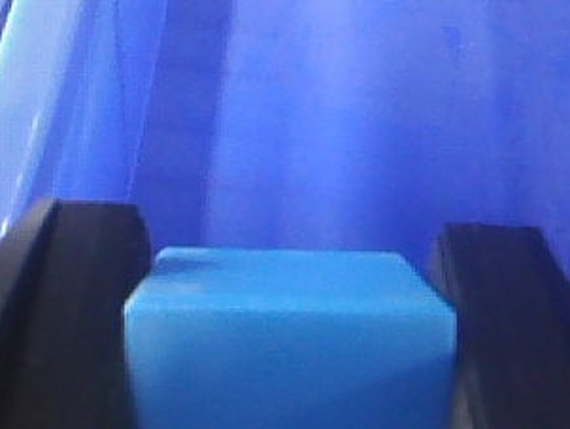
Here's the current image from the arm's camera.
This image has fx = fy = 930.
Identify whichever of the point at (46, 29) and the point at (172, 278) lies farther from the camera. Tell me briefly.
I think the point at (46, 29).
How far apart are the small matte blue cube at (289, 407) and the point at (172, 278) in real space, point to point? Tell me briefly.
approx 1.9 cm
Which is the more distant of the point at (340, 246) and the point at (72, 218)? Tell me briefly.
It would be the point at (340, 246).
